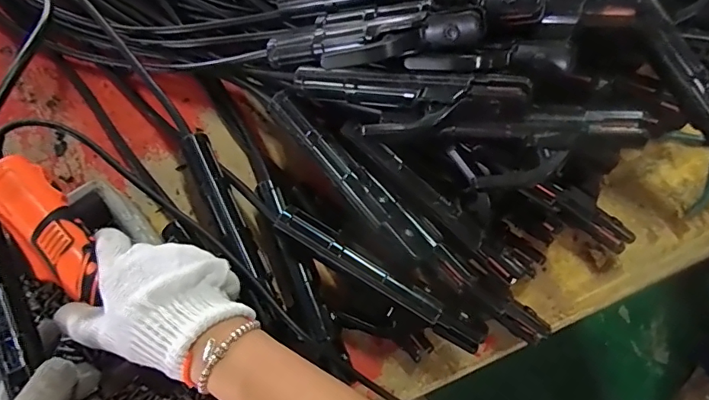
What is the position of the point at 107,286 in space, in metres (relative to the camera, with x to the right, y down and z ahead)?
(-0.173, 0.061, 0.342)

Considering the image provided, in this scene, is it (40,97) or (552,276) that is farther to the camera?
(40,97)

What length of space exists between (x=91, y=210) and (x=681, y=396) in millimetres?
1338

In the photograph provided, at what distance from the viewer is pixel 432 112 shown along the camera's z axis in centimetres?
35.9

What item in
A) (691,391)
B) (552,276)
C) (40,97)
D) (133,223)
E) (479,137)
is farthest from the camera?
(691,391)

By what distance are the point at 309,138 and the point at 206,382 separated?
0.208m

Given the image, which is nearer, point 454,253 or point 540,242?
point 454,253

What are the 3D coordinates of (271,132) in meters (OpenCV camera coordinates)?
(-0.090, -0.073, 0.523)

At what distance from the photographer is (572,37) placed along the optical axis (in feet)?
1.232

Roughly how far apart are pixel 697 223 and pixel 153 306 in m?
0.514

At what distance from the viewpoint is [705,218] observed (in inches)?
19.54

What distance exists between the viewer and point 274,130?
52.6 cm

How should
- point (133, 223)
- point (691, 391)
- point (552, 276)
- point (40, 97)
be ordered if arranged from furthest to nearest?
point (691, 391) → point (40, 97) → point (552, 276) → point (133, 223)

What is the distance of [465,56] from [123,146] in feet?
1.181

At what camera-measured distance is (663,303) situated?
49.56 inches

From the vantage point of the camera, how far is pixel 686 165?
51.3 cm

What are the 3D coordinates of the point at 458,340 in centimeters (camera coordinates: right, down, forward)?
(8.4, 11.4, 39.3)

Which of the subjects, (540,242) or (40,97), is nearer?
(540,242)

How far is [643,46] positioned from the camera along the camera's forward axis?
0.390m

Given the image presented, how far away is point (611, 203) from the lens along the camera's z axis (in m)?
0.497

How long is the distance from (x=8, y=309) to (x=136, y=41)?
0.961 feet

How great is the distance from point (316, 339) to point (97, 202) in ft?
0.738

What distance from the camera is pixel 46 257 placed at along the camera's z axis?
375 millimetres
